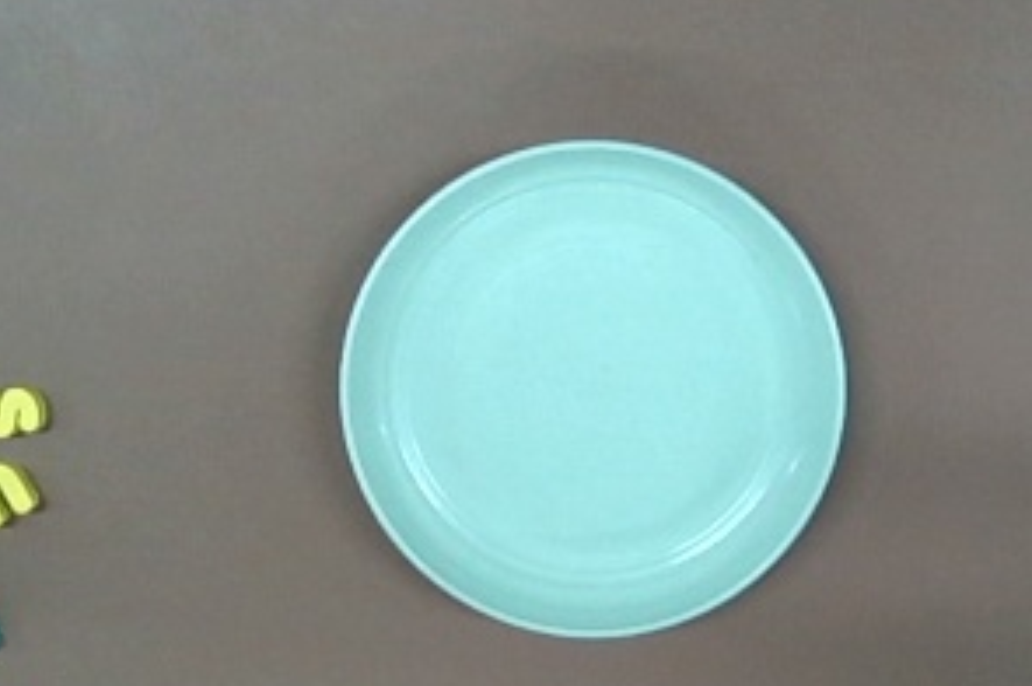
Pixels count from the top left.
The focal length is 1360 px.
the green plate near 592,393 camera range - 55.5 cm
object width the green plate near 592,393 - 20.1 cm
